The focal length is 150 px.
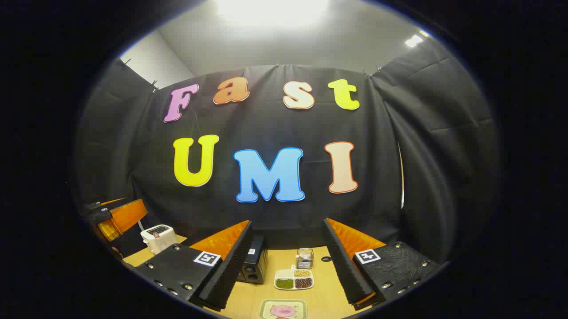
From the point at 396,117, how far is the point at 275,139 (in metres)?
0.742

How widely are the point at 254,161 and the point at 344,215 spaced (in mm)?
579

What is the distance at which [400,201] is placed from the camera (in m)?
0.606

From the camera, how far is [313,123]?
0.718 metres

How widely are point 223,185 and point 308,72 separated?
969 mm

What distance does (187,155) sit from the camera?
667mm

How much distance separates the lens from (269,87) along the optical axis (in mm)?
748

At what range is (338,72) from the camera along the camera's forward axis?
0.783 metres

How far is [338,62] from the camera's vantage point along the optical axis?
0.858m

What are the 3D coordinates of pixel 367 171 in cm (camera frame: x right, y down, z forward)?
(45.4, 5.7, 68.3)

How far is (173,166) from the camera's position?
0.651m

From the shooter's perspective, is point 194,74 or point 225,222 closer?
point 225,222

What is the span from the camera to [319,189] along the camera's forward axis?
686 millimetres

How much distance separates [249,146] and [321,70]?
79.7cm

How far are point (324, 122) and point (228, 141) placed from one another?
1.723ft

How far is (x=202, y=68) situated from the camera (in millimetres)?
1329

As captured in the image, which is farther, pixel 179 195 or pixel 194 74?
pixel 194 74

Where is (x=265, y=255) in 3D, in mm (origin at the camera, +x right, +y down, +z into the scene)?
(-85, 465, 491)

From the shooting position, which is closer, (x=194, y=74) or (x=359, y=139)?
(x=359, y=139)

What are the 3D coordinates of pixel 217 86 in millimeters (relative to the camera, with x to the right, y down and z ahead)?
(-445, -569, 731)

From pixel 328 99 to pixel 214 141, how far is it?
0.714 meters
